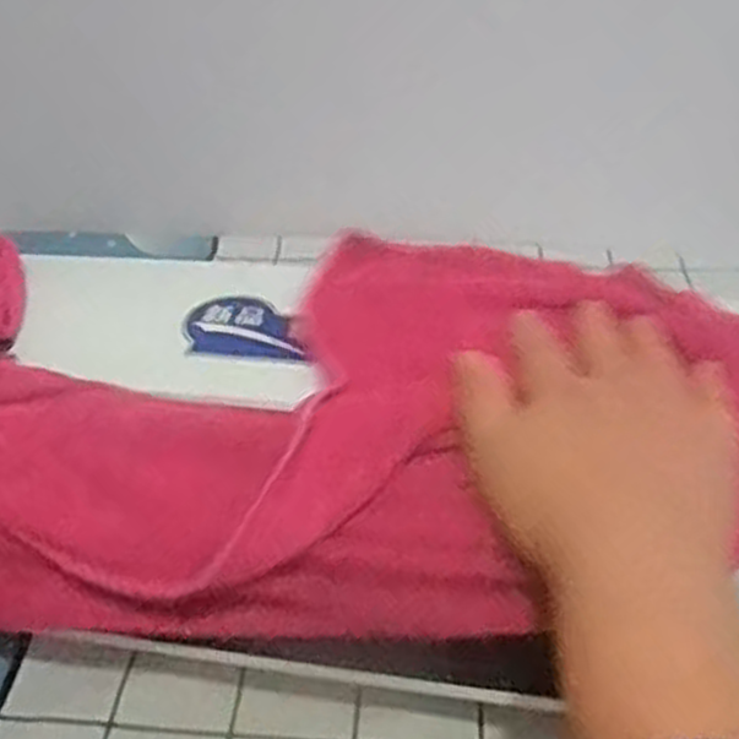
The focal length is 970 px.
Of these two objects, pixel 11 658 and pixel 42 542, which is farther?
pixel 11 658

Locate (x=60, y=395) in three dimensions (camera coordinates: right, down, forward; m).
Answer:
(-0.140, 0.011, 0.431)

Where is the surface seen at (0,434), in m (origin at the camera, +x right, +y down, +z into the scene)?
(-0.165, 0.028, 0.427)

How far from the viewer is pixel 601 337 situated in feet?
1.482

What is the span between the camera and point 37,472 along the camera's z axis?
40.8 centimetres

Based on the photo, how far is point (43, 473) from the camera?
407 mm

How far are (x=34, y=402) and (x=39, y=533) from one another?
6.1 cm

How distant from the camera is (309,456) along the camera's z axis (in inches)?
15.38

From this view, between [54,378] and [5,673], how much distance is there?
6.43 inches

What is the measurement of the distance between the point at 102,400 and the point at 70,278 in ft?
0.578

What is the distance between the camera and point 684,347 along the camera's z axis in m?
0.446

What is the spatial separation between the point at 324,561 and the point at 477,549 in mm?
61

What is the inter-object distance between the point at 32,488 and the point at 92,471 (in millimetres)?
28

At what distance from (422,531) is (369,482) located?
0.092ft

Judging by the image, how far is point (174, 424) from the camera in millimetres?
407

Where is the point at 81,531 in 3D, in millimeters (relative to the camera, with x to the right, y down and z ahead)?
(-119, 65, 400)

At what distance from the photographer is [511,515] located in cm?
35.6

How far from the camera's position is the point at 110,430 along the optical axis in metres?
0.408

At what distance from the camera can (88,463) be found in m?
0.403

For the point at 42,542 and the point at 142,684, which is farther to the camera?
the point at 142,684
